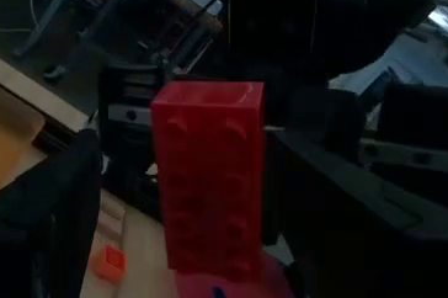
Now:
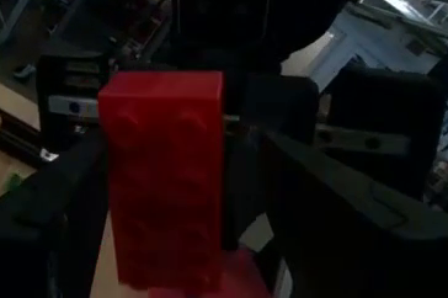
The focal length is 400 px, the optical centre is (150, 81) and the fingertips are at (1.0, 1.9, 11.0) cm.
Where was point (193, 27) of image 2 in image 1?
[243, 44]
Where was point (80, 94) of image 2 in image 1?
[137, 103]
